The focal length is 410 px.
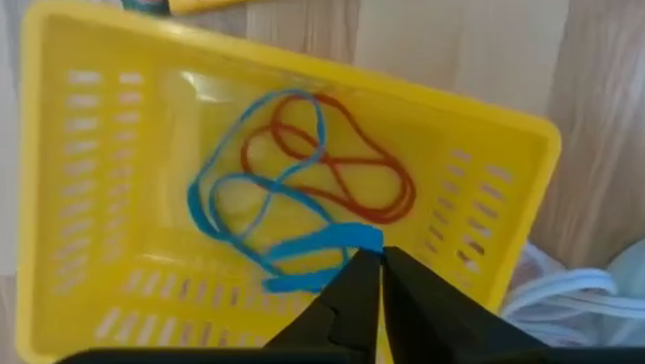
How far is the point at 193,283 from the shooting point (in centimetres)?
18.2

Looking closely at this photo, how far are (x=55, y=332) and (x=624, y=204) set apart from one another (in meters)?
0.25

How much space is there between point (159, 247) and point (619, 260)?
0.727 ft

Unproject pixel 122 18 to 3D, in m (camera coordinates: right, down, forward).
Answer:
(-0.050, -0.041, 0.107)

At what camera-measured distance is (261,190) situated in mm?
179

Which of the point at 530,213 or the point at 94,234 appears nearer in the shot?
the point at 530,213

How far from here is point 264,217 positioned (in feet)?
0.60

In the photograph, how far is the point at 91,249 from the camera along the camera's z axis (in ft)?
0.49

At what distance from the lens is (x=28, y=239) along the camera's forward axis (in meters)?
0.12

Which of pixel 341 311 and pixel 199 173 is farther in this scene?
pixel 199 173

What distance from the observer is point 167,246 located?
0.18 metres

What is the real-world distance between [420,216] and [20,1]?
0.18m

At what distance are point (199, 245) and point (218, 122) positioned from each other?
5.6cm

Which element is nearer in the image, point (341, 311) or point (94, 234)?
point (341, 311)

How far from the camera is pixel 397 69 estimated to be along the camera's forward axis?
169 mm

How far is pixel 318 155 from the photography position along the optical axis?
175 millimetres

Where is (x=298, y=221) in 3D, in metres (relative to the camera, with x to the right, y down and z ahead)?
(-0.011, 0.018, 0.184)
